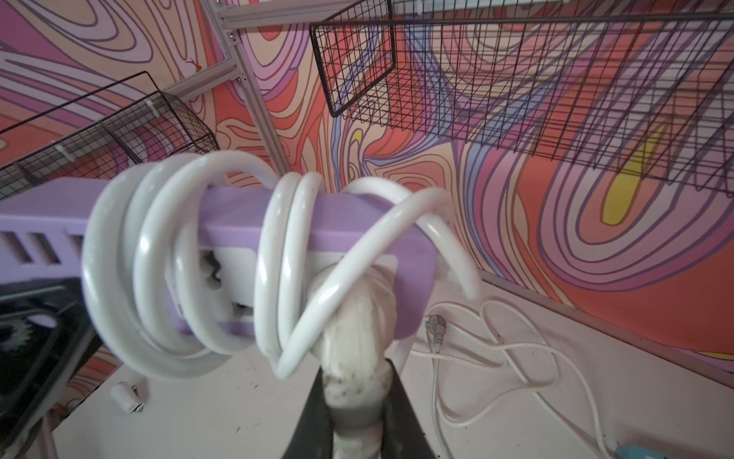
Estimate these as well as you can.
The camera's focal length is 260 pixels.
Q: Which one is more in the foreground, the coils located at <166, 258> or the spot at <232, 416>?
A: The coils located at <166, 258>
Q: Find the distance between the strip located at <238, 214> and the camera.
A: 0.086 m
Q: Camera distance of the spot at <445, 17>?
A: 0.336 m
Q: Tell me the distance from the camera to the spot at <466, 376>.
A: 0.436 m
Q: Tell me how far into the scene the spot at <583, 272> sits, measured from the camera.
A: 0.447 m
